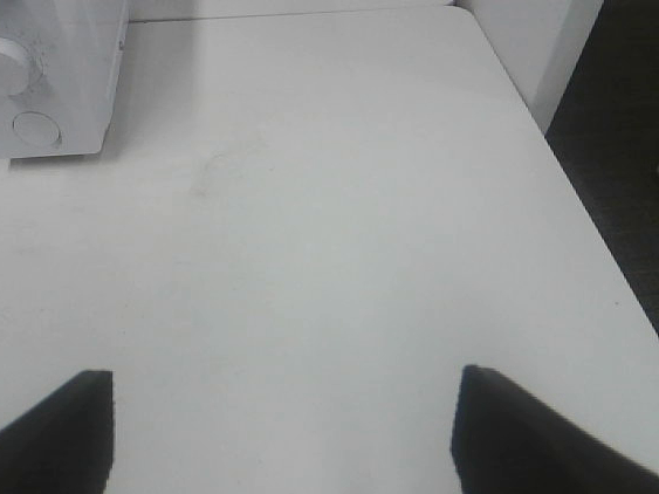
[request] If I push the microwave seen at 15,73 from its right side, will it move away from the centre or toward the centre of the photo?
[reply] away from the centre
[request] Cutting the print down the middle and keeping only the left piece, would you still have most of the round button seen at 35,128?
[reply] yes
